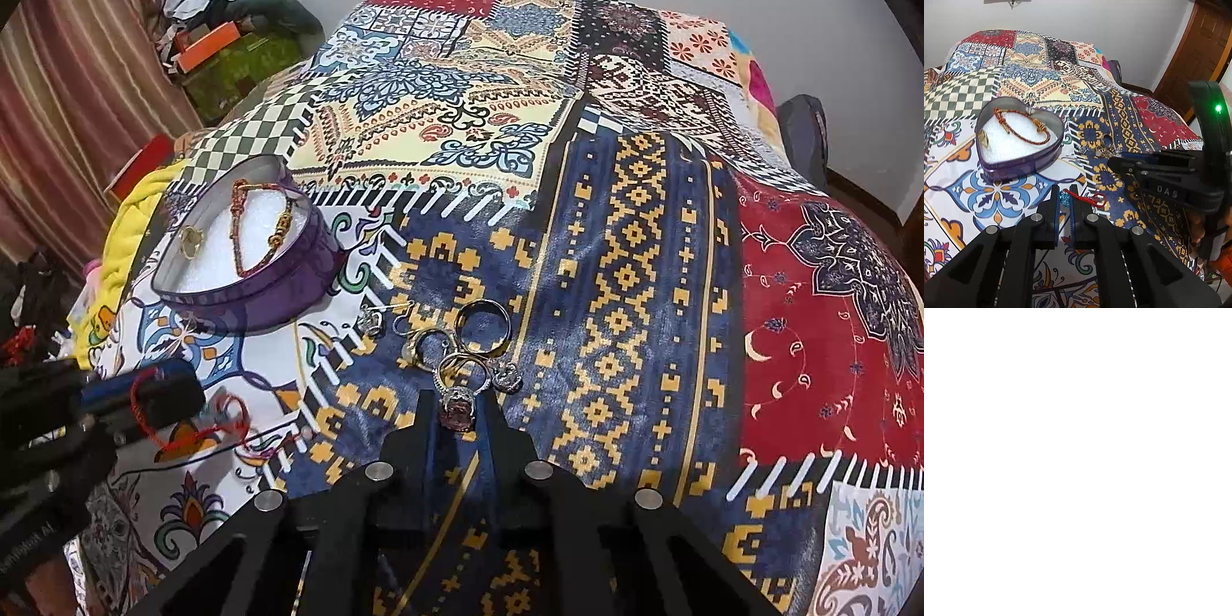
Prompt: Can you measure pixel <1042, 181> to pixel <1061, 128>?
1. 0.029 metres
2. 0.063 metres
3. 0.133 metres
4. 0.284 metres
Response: 2

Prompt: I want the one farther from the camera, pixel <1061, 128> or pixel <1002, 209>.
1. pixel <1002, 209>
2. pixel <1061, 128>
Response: 2

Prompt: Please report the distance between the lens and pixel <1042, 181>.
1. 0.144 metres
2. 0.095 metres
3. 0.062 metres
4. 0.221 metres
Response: 1

